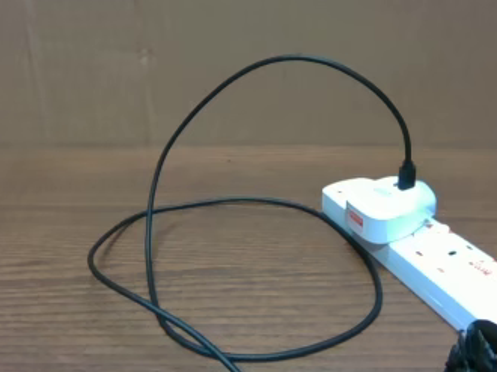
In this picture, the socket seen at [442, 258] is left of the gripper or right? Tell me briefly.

I'm going with right.

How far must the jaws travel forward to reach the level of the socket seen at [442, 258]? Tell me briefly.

Roughly 23.1 centimetres.

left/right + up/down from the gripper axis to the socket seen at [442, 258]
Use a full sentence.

The gripper should go 16.0 centimetres to the right and 14.3 centimetres down.

